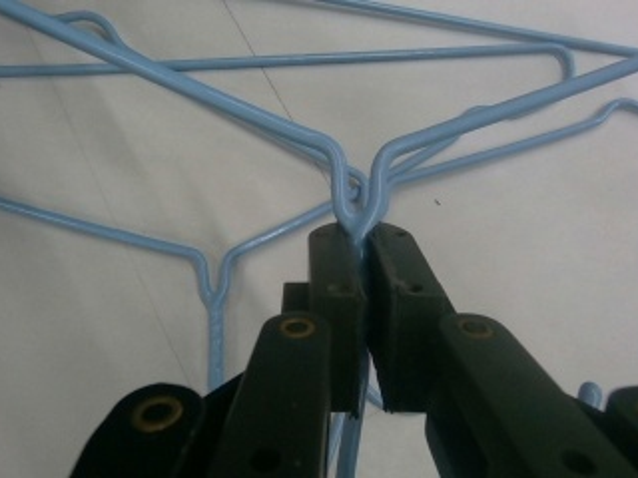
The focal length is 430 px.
Query: Would you say the surface at x=246, y=236 is behind the surface at x=537, y=22, depth-wise, from the camera's view? (Y/N)
Result: N
Query: For my depth test, please say which of the surface at x=156, y=172 and the surface at x=469, y=42 is the farther object. Tell me briefly.
Result: The surface at x=469, y=42 is the farther one.
Query: Quick one: depth of the surface at x=0, y=20? Tell me briefly.
Result: 199mm or so.
Query: the surface at x=635, y=34 or the surface at x=112, y=196 nearer to camera
Tell me briefly.
Result: It's the surface at x=112, y=196.
Query: How long would a straight line from the surface at x=469, y=42 to the surface at x=156, y=172 be? Tell me briefly.
Result: About 176mm, straight-line.
